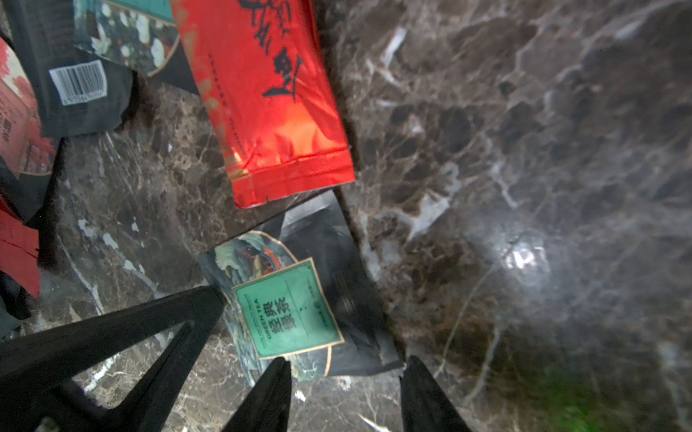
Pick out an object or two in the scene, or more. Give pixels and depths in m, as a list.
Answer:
- green-labelled sachet (289, 310): 0.117 m
- long red sachet (268, 92): 0.086 m

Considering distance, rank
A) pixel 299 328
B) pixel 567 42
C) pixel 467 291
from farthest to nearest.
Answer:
pixel 299 328
pixel 467 291
pixel 567 42

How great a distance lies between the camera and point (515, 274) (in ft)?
0.29

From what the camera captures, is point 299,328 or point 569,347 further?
point 299,328

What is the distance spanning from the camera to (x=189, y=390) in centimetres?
15.6

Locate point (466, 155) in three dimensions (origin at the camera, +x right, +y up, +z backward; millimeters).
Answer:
(40, 19, -85)

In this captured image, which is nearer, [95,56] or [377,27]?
[377,27]

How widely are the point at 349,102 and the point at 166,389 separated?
0.408 feet

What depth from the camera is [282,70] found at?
3.27 inches

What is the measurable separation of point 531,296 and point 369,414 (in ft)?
0.29

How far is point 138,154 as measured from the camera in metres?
0.13

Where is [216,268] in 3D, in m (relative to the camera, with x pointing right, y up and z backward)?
(-0.068, -0.025, -0.128)

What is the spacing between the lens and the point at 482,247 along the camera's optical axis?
0.292 ft

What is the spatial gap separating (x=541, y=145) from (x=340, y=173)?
6.4 cm

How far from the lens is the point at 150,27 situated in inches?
4.06

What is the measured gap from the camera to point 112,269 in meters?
0.15

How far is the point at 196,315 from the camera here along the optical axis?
0.11 meters
